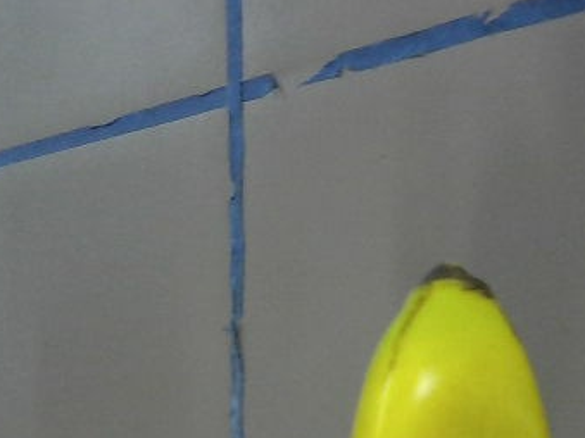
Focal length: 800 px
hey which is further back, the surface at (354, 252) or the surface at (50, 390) the surface at (50, 390)
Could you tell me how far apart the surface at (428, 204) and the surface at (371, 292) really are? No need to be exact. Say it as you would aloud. four centimetres
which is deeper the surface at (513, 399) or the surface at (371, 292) the surface at (371, 292)
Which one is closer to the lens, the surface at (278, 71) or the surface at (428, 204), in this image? the surface at (428, 204)
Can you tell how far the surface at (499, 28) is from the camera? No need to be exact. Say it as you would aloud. thirty centimetres
